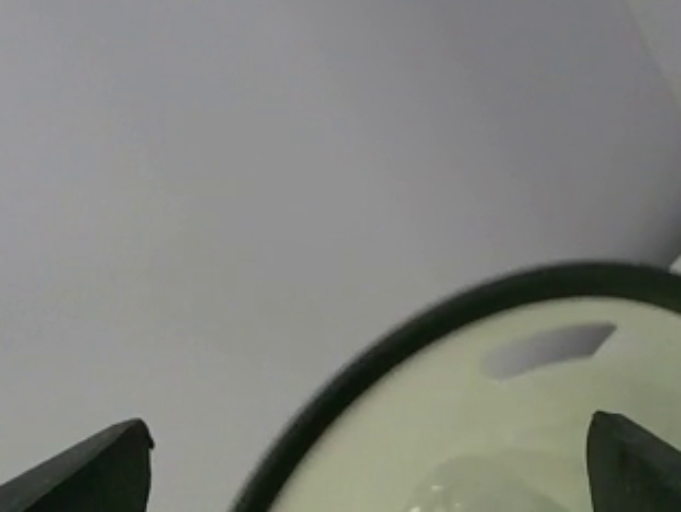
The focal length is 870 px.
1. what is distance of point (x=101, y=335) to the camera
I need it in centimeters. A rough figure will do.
The camera is 49 centimeters from point (x=101, y=335).
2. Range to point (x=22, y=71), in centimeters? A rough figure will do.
I'd estimate 44 centimeters.
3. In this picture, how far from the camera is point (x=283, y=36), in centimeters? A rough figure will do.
It's 49 centimeters away.
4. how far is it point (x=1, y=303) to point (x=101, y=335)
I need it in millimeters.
Somewhere around 55 millimeters.
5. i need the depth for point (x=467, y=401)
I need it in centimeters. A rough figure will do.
Estimated at 31 centimeters.
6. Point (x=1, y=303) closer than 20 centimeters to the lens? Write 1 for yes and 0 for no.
0
